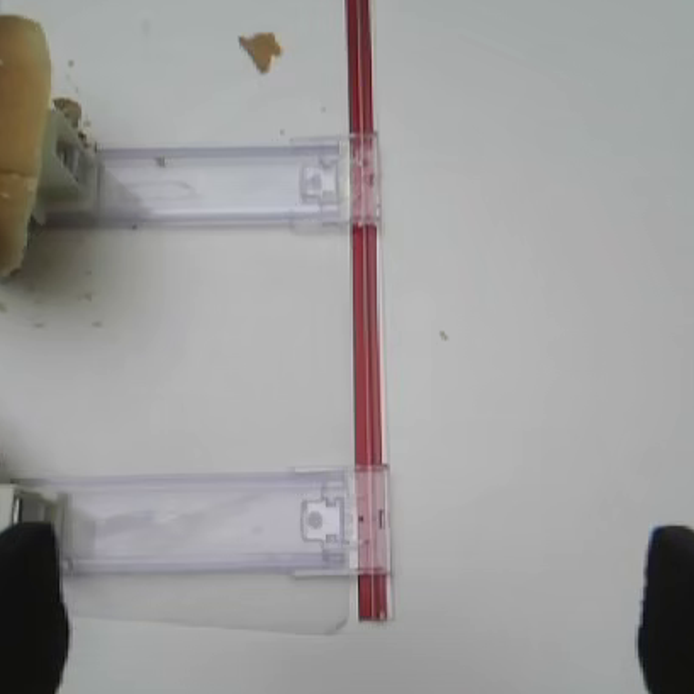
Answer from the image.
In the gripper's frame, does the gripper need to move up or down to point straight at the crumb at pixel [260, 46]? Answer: up
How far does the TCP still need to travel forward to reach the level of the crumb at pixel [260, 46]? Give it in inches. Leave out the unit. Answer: 11.0
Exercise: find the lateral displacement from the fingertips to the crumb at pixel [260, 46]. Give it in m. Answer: left: 0.038
